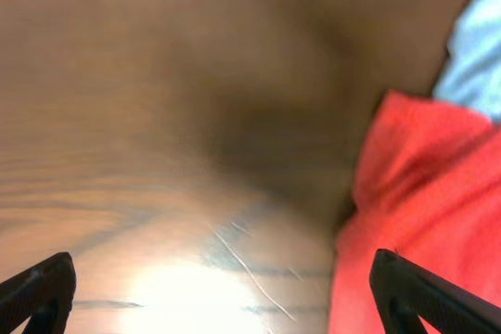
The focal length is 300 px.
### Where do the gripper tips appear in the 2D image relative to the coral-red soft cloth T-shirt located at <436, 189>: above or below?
The gripper tips appear below the coral-red soft cloth T-shirt located at <436, 189> in the 2D image.

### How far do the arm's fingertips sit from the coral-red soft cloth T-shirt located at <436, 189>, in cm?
It measures 16.7 cm.

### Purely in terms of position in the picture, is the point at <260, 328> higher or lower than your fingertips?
In the picture, the point at <260, 328> appears lower than the fingertips.

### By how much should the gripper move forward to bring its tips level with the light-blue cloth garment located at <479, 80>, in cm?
Something like 12.8 cm.

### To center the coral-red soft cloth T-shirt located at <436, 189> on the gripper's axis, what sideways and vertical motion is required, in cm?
It's 13.6 cm right and 2.1 cm down in the gripper's frame.

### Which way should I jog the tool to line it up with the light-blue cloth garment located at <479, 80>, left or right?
Looks like right.

